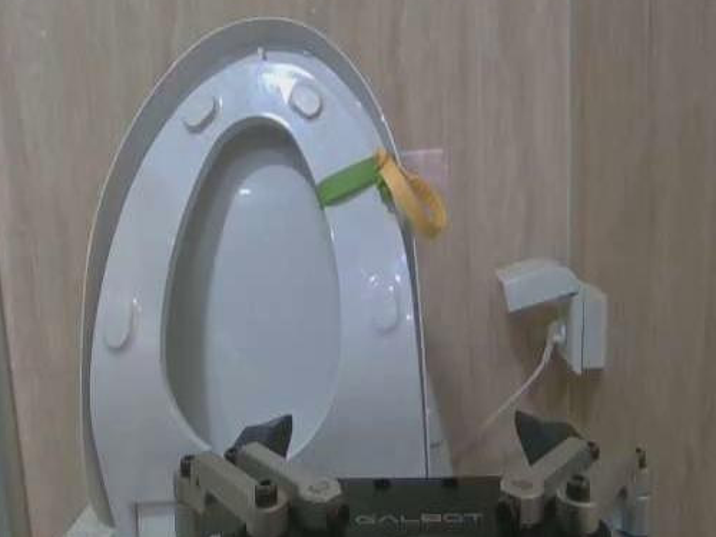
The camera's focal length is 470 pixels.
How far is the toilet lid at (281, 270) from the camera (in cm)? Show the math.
Real size ~ 38.5 cm
Edges: (87, 286), (411, 260)
Size in pixels = sqrt((411 - 87)**2 + (286 - 260)**2) = 325 px
Distance = focal length * real size / size in pixels = 470 * 38.5 / 325 = 55.7 cm
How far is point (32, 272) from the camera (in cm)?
88.5
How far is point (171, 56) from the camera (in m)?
0.848
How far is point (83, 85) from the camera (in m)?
0.859
